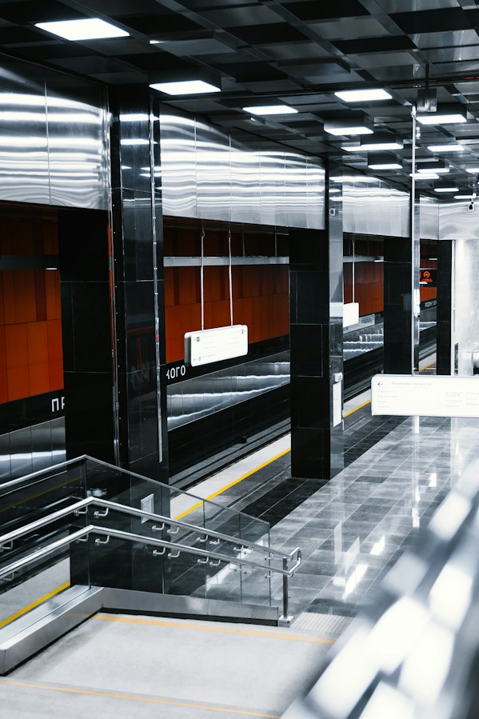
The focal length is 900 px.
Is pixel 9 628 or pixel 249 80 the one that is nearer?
pixel 9 628

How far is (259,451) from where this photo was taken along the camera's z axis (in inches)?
660

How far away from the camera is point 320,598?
28.2 feet

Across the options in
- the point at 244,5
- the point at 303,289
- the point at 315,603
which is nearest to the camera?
the point at 244,5

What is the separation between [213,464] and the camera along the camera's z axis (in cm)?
1546

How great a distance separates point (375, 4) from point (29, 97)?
263cm

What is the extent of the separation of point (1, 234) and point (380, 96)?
21.1ft

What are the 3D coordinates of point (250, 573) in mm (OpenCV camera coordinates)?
(105, 1959, 8295)

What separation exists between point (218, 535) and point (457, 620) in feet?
25.5

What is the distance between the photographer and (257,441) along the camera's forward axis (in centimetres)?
1749

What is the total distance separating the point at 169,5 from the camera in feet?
17.8

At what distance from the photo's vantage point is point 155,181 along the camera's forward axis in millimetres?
8073

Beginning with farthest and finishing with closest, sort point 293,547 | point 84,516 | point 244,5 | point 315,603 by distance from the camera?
1. point 293,547
2. point 315,603
3. point 84,516
4. point 244,5

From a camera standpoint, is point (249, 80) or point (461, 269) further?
point (461, 269)

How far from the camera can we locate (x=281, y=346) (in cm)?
2045

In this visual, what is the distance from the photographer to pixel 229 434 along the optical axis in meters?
16.7

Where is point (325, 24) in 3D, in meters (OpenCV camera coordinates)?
(0.57, -2.20, 5.90)

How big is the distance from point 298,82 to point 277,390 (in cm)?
1200

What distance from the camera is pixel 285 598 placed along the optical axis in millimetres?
8036

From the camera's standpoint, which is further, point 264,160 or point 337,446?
point 337,446

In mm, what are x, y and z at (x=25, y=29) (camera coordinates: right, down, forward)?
(-1373, -2114, 5824)

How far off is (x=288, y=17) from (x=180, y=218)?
662 cm

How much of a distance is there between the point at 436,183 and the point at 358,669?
17.6 m
